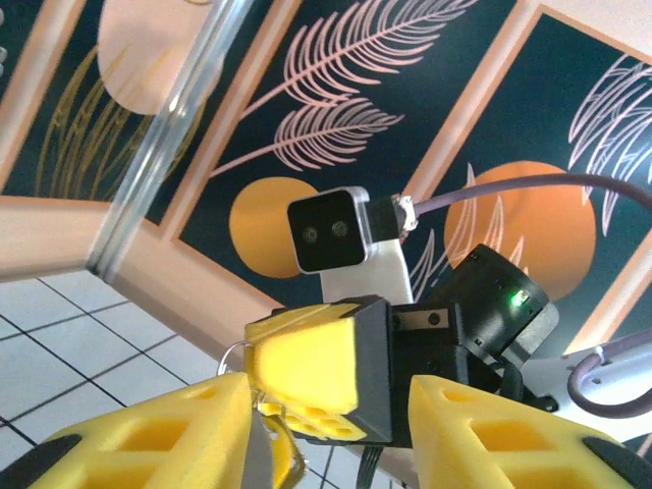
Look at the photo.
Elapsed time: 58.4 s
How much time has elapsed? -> 58.4 seconds
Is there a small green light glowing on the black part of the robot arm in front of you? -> Yes, there is.
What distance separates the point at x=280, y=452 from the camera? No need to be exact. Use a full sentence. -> In camera coordinates, the point at x=280, y=452 has a depth of 13 cm.
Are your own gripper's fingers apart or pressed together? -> They are apart, with a gap between them.
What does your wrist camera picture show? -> Yellow gripper fingers frame another robot arm with yellow fingers and a mounted camera, in front of a dark wall decorated with leaves and round shapes, with white tiles to one side.
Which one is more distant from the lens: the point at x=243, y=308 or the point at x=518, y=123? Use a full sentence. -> In this photo, of the point at x=243, y=308 and the point at x=518, y=123, the more distant one is the point at x=243, y=308.
